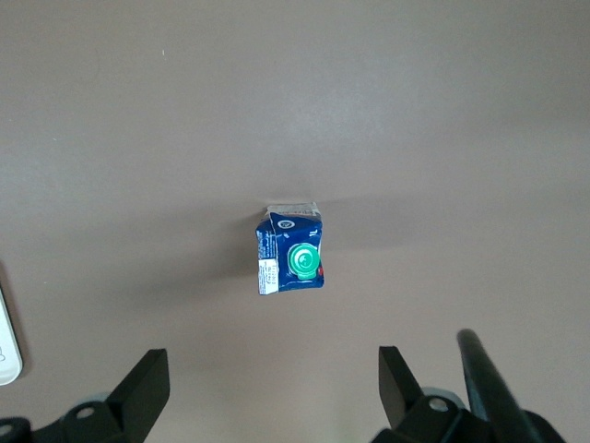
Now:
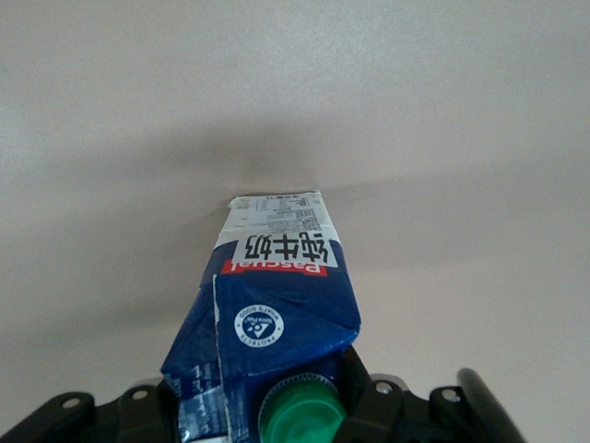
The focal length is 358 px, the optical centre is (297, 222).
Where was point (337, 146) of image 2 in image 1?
[325, 180]
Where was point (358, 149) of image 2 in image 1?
[335, 182]
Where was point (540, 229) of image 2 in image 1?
[440, 230]
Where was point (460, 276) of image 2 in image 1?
[396, 258]
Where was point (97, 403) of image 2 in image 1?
on the gripper
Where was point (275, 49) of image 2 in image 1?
[294, 132]
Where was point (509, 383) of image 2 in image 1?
[433, 333]
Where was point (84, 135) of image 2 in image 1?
[194, 170]
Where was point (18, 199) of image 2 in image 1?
[153, 203]
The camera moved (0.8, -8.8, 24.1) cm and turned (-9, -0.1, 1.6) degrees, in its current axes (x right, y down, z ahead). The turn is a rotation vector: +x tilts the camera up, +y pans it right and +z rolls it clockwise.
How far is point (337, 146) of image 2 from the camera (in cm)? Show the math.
In image 1: (325, 180)
Lens distortion: small
With the camera's turn undone = (325, 180) rotated by (9, 0.1, -1.6) degrees = (325, 121)
Shift in y = 121 - 146 = -25 px
Pixels from centre = 121 - 222 = -101 px
Depth = (focal length · move down - pixels from centre · move ahead) / shift = (358 · (-8.8) - (-101) · 24.1) / (-25) = (-3150.4 - (-2434.1)) / (-25) = -716.3 / (-25) = 28.7 cm
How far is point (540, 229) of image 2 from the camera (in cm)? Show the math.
In image 1: (440, 230)
Lens distortion: small
With the camera's turn undone = (440, 230) rotated by (9, 0.1, -1.6) degrees = (442, 169)
Shift in x = 442 - 540 = -98 px
Pixels from centre = 442 - 297 = 145 px
Depth = (focal length · move right - pixels from centre · move ahead) / shift = (358 · 0.8 - 145 · 24.1) / (-98) = (286.4 - 3494.5) / (-98) = -3208.1 / (-98) = 32.7 cm
